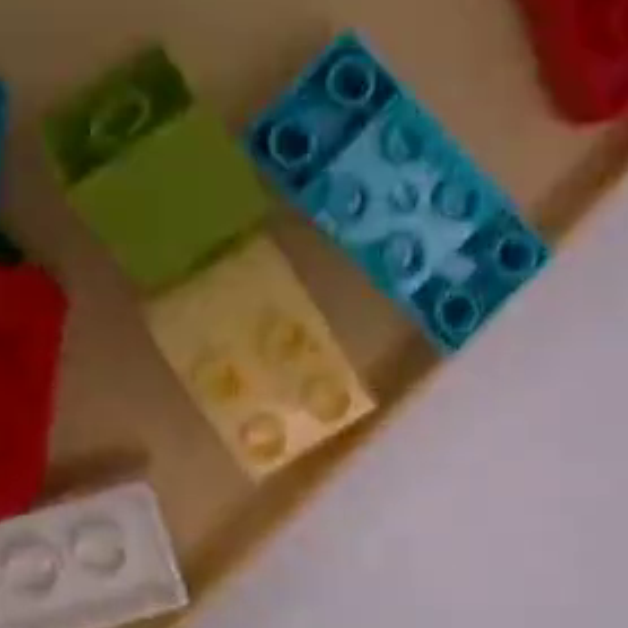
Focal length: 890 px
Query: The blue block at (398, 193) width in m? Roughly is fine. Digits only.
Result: 0.03
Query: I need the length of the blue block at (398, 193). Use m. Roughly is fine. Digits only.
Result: 0.06
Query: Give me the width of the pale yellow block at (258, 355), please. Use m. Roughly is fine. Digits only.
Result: 0.03
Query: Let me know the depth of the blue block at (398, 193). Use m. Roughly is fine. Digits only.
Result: 0.18
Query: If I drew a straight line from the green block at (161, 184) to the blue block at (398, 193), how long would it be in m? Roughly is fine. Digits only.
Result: 0.05
